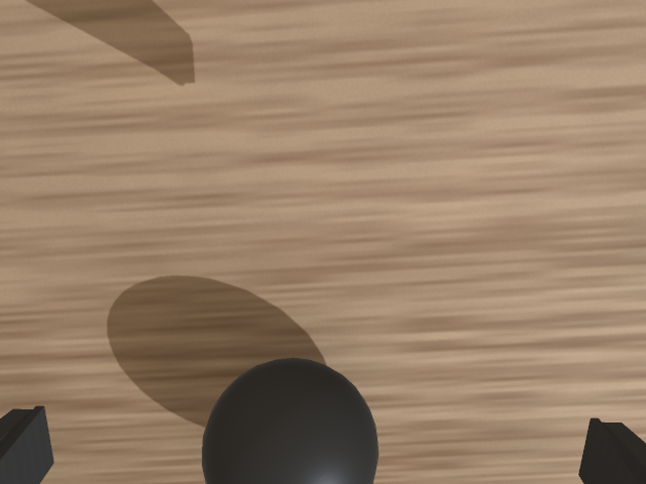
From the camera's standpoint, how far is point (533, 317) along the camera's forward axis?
0.193 m

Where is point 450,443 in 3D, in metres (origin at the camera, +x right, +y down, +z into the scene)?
(0.049, 0.078, 0.209)

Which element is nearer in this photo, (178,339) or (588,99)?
(588,99)

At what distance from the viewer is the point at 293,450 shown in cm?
15.0

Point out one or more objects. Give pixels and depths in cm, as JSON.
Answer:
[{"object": "ball", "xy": [290, 429], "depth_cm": 15.2}]

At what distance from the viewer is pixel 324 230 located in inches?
7.25

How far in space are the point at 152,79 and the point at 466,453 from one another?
17.7 centimetres

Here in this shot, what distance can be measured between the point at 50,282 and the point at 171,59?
0.089m

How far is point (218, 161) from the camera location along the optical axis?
177 millimetres

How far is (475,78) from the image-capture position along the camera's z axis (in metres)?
0.169

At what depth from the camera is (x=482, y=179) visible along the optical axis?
0.178m

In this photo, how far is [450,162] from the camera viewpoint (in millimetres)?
177

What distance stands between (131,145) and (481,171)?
4.50 inches

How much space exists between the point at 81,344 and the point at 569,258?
0.176 metres

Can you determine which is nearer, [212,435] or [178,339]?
[212,435]

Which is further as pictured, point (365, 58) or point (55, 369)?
point (55, 369)

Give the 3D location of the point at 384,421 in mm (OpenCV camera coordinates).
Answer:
(23, 69, 207)

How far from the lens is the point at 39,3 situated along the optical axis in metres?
0.163
